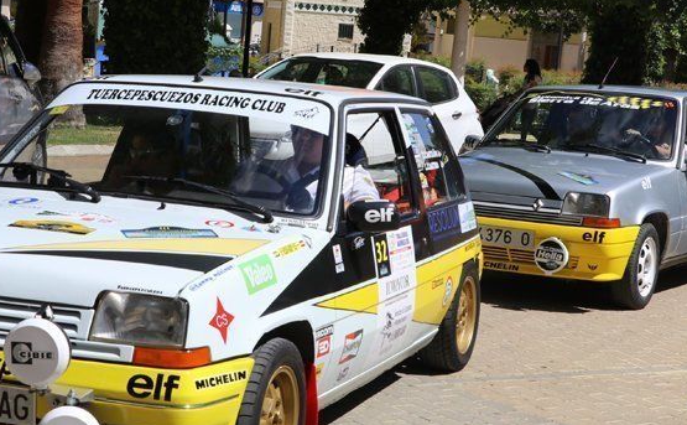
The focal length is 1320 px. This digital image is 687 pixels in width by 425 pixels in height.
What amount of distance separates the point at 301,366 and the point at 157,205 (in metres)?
1.03

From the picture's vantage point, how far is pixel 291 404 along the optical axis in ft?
17.7

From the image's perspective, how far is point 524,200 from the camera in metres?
10.6

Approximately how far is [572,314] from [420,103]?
3.54 m

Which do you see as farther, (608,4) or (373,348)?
(608,4)

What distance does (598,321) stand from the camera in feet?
34.4

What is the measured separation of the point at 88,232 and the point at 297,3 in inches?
2256

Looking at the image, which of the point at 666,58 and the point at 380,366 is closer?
the point at 380,366

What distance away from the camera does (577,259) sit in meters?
10.4

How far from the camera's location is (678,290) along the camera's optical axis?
1236 cm

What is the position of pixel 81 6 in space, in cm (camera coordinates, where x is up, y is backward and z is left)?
(335, -2140, 428)

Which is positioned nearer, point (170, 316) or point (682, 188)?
point (170, 316)

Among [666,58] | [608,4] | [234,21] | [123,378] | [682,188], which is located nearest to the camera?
[123,378]

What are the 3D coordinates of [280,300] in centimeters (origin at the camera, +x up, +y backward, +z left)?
(-35, -525, 25)

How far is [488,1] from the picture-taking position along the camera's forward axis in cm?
3106

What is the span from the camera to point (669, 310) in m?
11.2

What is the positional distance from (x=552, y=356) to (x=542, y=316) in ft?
4.70

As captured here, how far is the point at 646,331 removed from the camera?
10.2 m

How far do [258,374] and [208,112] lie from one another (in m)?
1.67

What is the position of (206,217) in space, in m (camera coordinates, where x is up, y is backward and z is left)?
(-0.02, -5.66, 0.59)

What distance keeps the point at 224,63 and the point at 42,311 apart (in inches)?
1069

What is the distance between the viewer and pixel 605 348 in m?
9.47

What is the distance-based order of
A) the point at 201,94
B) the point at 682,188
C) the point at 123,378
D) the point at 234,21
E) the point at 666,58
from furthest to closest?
the point at 234,21, the point at 666,58, the point at 682,188, the point at 201,94, the point at 123,378
